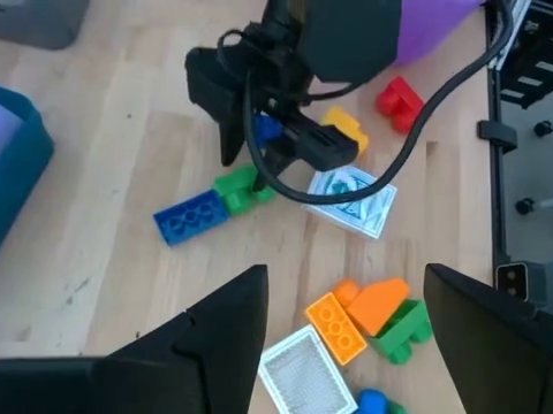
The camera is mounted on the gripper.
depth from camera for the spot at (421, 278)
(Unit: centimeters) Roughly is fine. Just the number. 40
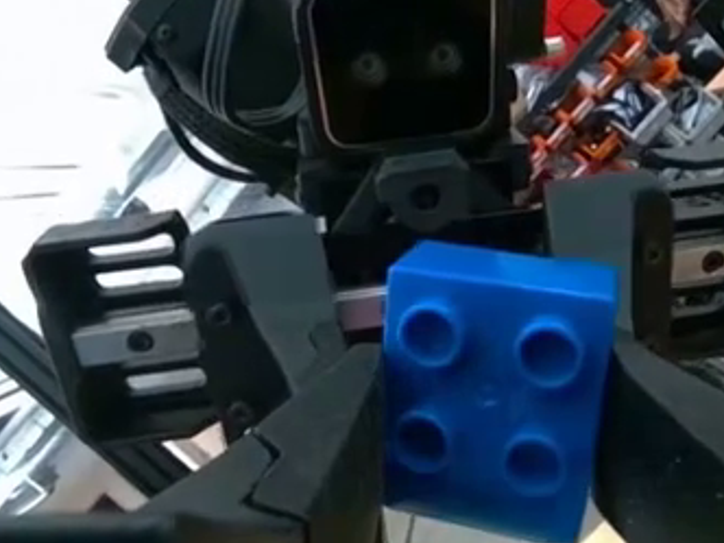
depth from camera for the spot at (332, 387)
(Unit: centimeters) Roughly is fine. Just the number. 9
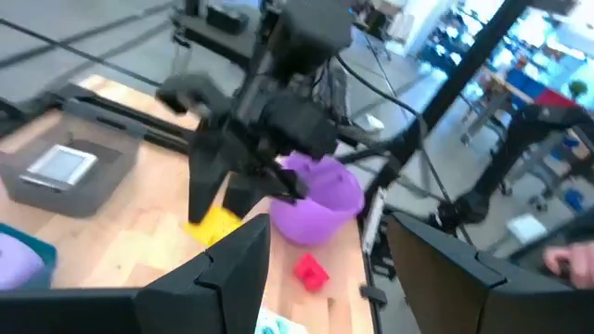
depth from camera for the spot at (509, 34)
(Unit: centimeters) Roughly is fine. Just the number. 51
